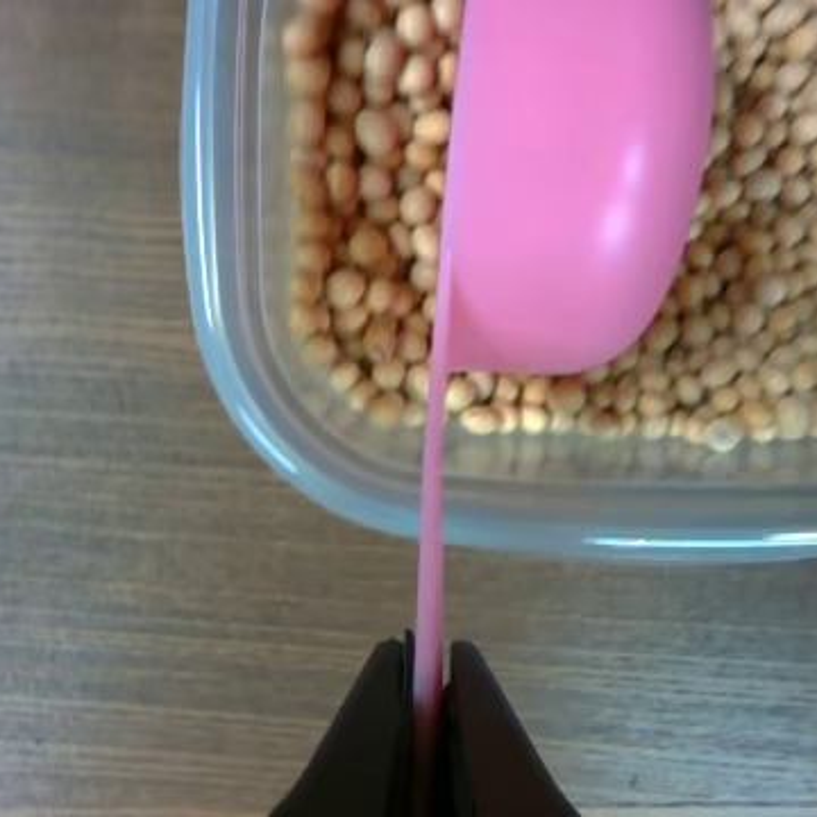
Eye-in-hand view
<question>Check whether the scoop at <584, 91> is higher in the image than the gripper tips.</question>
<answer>Yes.</answer>
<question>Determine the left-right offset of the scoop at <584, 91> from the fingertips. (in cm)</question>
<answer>Right: 2.2 centimetres.</answer>
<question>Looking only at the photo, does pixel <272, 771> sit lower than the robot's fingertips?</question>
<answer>Yes.</answer>
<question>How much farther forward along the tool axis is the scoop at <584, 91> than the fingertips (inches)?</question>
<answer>Approximately 1.6 inches.</answer>
